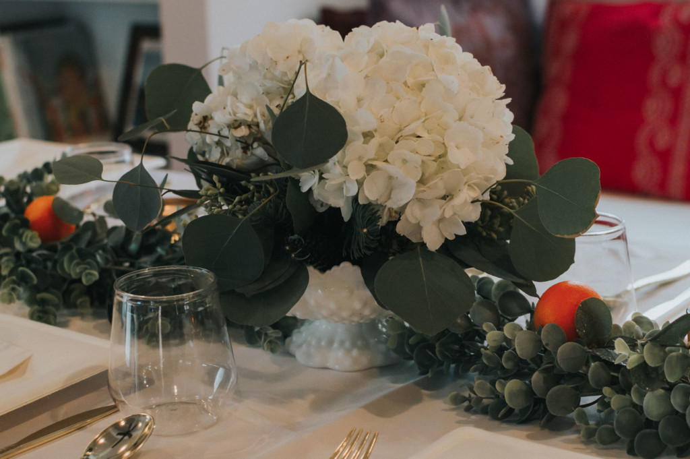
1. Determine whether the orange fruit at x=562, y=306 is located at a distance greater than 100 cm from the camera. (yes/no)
No
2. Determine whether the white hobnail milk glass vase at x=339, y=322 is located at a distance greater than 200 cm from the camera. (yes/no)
No
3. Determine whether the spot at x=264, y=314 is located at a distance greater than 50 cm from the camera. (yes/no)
Yes
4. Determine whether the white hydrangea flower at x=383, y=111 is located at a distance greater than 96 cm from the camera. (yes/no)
No
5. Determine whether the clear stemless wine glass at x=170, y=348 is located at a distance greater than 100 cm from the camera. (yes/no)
No
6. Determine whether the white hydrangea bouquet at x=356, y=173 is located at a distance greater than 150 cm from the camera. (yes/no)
No
